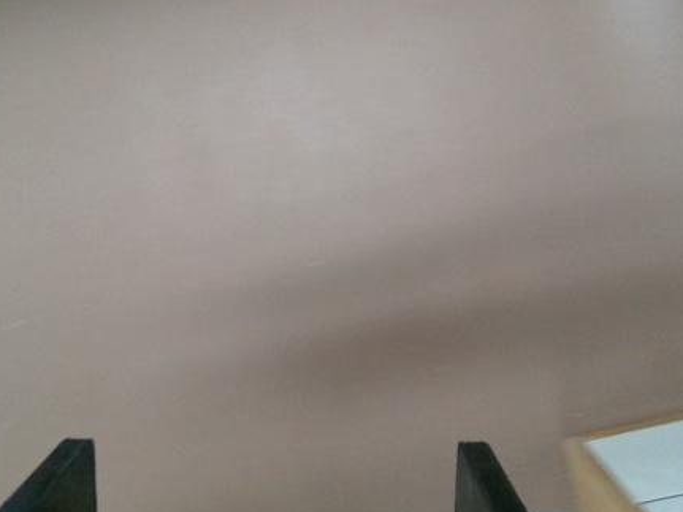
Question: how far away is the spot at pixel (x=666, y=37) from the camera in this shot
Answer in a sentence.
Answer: Looking through the camera, the spot at pixel (x=666, y=37) is about 0.505 m away.

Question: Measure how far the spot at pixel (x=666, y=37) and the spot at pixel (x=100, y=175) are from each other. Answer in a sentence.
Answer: Measured in 3D, the distance from the spot at pixel (x=666, y=37) to the spot at pixel (x=100, y=175) is 0.489 m.

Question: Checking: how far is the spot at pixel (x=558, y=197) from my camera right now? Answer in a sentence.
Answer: The distance between the lens and the spot at pixel (x=558, y=197) is 0.529 m.

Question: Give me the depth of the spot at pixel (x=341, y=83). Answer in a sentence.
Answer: From where the picture was taken, the spot at pixel (x=341, y=83) is about 0.509 m away.

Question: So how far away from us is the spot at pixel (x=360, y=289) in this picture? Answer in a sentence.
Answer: Looking through the camera, the spot at pixel (x=360, y=289) is about 0.535 m away.

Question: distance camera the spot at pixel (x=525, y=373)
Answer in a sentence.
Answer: Relative to the camera, the spot at pixel (x=525, y=373) sits at a depth of 0.551 m.

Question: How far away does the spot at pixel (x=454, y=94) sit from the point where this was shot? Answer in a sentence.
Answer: The depth of the spot at pixel (x=454, y=94) is 0.511 m.

